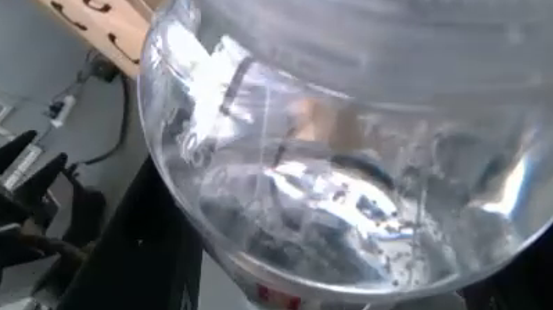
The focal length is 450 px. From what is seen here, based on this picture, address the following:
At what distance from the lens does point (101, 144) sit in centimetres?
187.3

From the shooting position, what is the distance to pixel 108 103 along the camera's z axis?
1974 millimetres

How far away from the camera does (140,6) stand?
0.728 m

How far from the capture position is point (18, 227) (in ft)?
1.842

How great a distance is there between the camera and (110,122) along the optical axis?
6.268ft

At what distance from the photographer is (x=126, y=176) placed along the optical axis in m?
1.703

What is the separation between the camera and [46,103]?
2244mm
